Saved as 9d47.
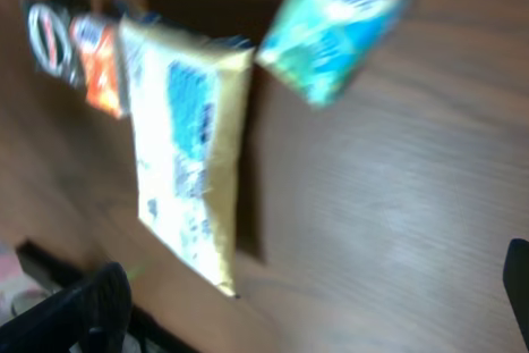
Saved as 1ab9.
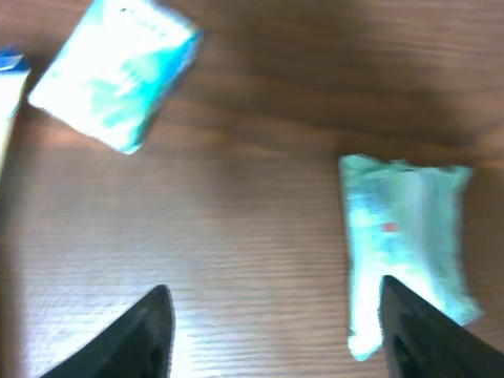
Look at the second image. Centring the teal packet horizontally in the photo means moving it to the right.
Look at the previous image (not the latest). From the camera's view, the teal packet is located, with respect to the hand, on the right.
